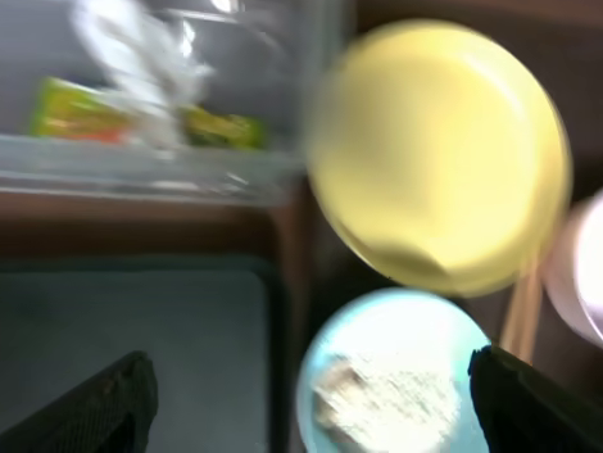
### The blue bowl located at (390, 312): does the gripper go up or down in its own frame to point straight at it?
Down

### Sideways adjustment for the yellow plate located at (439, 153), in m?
Right: 0.093 m

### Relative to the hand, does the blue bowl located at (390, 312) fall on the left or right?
Right

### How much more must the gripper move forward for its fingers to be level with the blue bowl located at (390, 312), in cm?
13.6 cm

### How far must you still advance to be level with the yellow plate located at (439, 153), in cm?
22.1 cm

